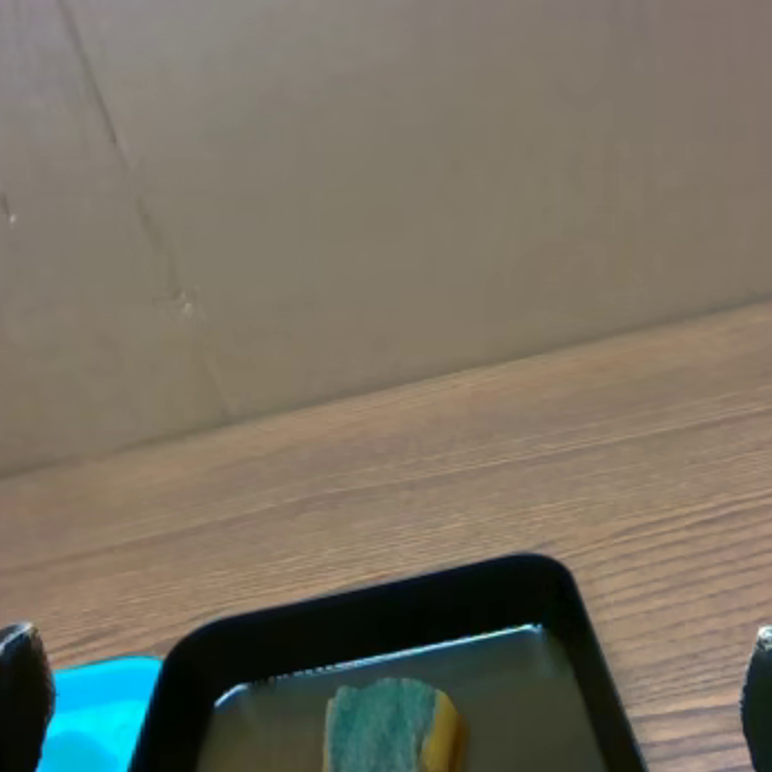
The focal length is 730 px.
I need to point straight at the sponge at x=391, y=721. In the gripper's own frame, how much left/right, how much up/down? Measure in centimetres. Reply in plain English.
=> Aligning the claw with the sponge at x=391, y=721 in the gripper frame takes 0.1 cm to the left and 15.6 cm down.
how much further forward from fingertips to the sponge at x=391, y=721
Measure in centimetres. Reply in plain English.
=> Ignoring sideways offset, the sponge at x=391, y=721 is ahead of the fingertips along the tool axis by 12.8 cm.
